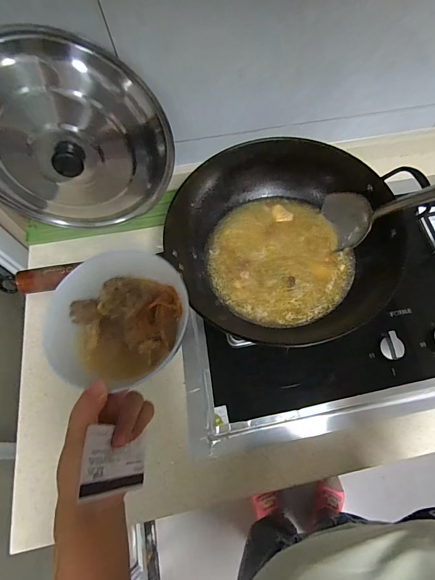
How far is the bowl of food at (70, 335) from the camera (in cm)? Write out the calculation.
Opposite edges: (43, 321), (187, 320)
Physical span ≈ 13.8 cm
Span in pixels = sqrt((187 - 43)^2 + (321 - 320)^2) = 144 px
Focal length ≈ 350 px
Depth = focal length * physical span / span in pixels = 350 * 13.8 / 144 = 33.5 cm
